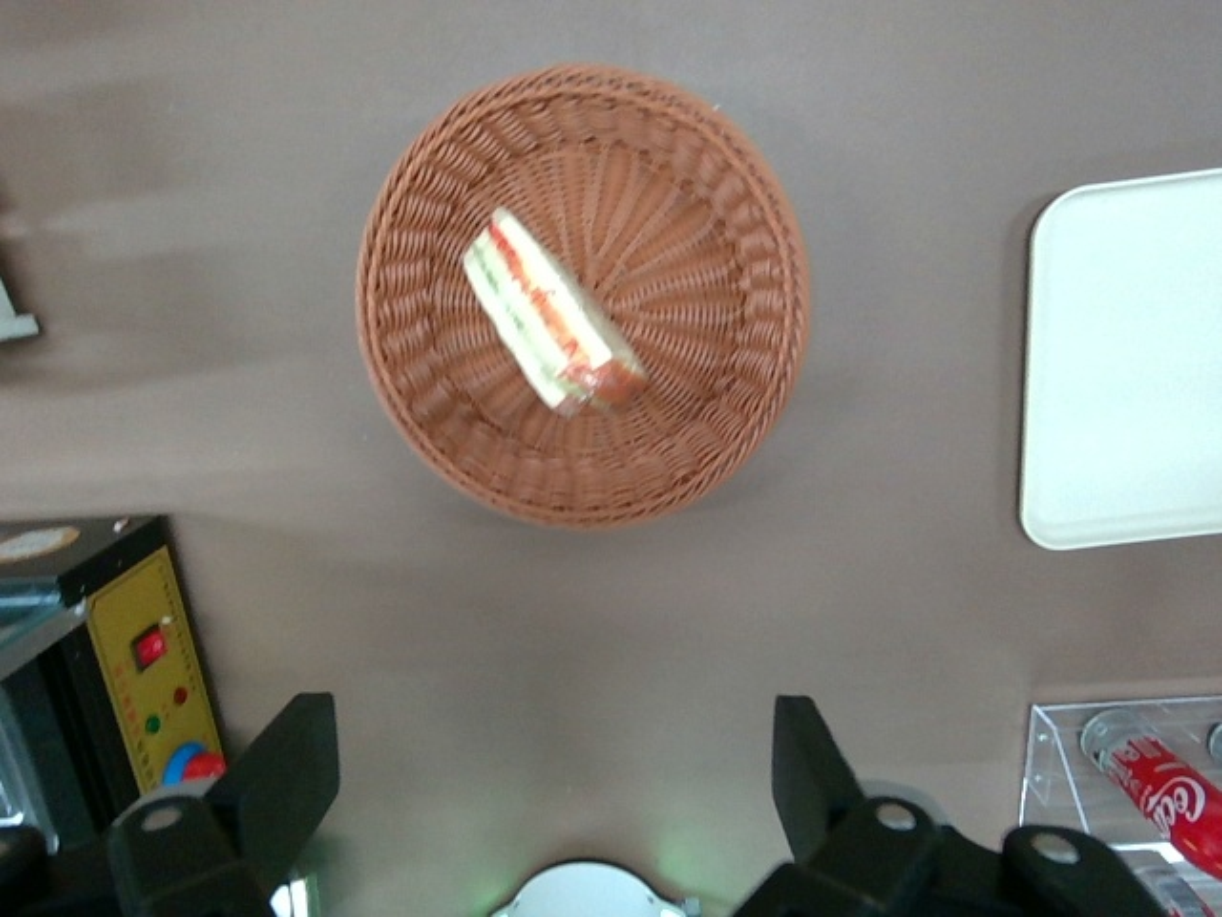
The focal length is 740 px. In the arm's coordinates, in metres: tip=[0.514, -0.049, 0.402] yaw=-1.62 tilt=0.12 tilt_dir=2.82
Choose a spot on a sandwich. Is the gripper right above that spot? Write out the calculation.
Sandwich: at (550, 316)
Where the gripper would land: (614, 387)
Error right in the image ~ -0.033 m
Error up in the image ~ 0.060 m
Image right, in the arm's axes = (cos(yaw), sin(yaw)) = (cos(-1.62), sin(-1.62)) = (-0.049, -0.999)
Image up, in the arm's axes = (-sin(yaw), cos(yaw)) = (0.999, -0.049)
Move = error right * image right + error up * image up = -0.033 * (-0.049, -0.999) + 0.060 * (0.999, -0.049) = (0.062, 0.030) m
Goal = tip + move = (0.514, -0.049) + (0.062, 0.030) = (0.576, -0.019) m
Distance to move = sqrt(0.062**2 + 0.030**2) = 0.069 m
Lined up (within 0.02 m)? 0.069 >= 0.02, so no
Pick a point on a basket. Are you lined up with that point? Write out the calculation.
Basket: at (736, 409)
Where the gripper would land: (614, 387)
Error right in the image ~ 0.085 m
Error up in the image ~ -0.009 m
Image right, in the arm's axes = (cos(yaw), sin(yaw)) = (cos(-1.62), sin(-1.62)) = (-0.049, -0.999)
Image up, in the arm's axes = (-sin(yaw), cos(yaw)) = (0.999, -0.049)
Move = error right * image right + error up * image up = 0.085 * (-0.049, -0.999) + (-0.009) * (0.999, -0.049) = (-0.013, -0.084) m
Goal = tip + move = (0.514, -0.049) + (-0.013, -0.084) = (0.501, -0.133) m
Distance to move = sqrt((-0.013)**2 + (-0.084)**2) = 0.085 m
Lined up (within 0.02 m)? 0.085 >= 0.02, so no
